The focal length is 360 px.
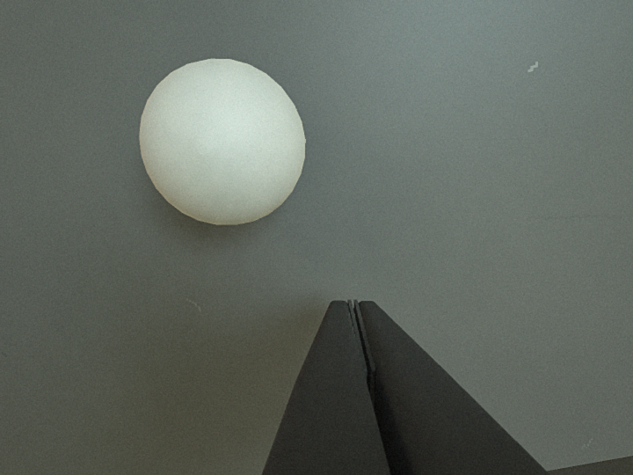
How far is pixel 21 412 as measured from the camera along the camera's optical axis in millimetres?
138

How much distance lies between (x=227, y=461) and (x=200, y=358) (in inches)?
1.89

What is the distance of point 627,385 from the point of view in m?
0.133

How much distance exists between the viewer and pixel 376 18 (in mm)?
100

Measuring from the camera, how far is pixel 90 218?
116 mm

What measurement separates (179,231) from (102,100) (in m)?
0.045

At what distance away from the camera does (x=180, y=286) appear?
0.123 m

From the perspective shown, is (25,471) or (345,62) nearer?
(345,62)

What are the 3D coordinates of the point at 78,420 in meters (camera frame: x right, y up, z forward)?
(-0.092, -0.071, 0.139)

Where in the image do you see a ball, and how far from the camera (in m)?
(221,142), 0.071 m

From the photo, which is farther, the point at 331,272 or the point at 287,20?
the point at 331,272

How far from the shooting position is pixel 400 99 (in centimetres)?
10.6

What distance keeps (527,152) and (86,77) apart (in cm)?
13.4

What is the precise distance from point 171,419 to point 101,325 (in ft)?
0.149

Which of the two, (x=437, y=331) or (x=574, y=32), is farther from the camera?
(x=437, y=331)

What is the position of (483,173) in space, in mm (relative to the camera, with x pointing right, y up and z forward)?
(52, 20, 112)

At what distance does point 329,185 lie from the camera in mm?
113

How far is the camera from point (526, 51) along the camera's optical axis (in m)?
0.102
